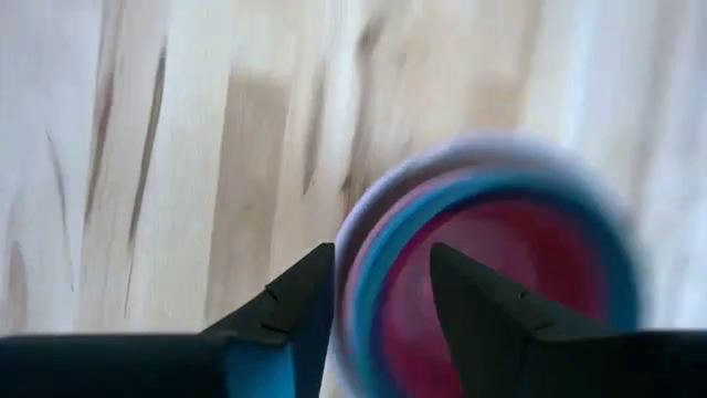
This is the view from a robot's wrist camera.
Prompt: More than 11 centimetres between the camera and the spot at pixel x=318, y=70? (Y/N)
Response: Y

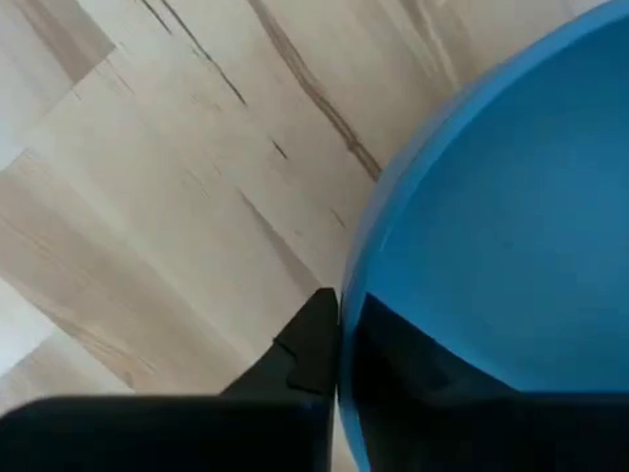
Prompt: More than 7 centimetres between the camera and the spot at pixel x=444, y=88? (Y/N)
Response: Y

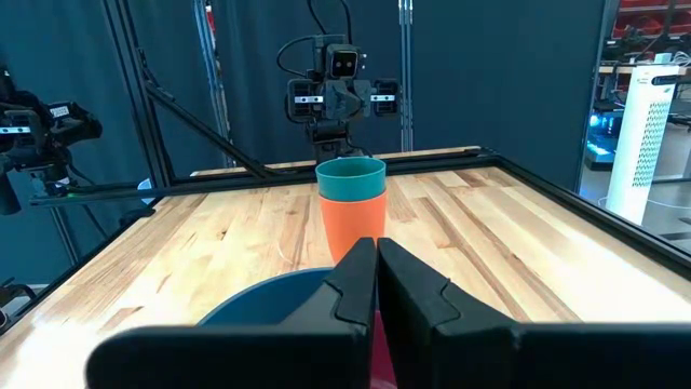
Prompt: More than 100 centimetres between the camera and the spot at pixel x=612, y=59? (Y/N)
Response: Y

